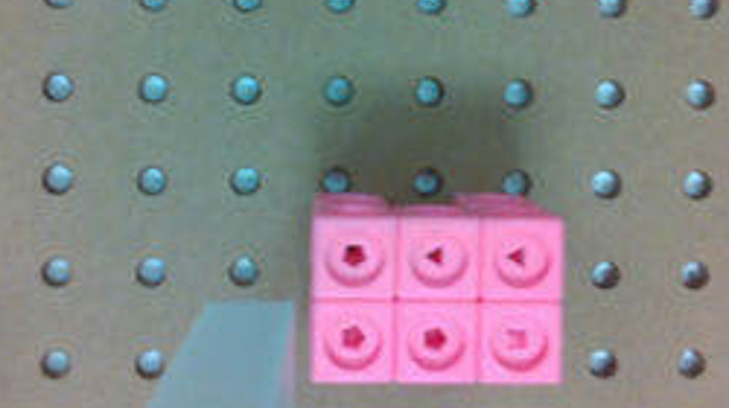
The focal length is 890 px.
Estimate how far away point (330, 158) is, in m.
0.234
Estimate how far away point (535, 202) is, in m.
0.236
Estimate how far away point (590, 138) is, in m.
0.237
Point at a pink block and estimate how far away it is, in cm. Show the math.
Pixel: (348, 330)
Edge pixels: (310, 342), (392, 342)
Size in pixels = 392 - 310 = 82 px
Actual size ~ 1.8 cm
Depth = focal length * actual size / size in pixels = 890 * 1.8 / 82 = 19.5 cm
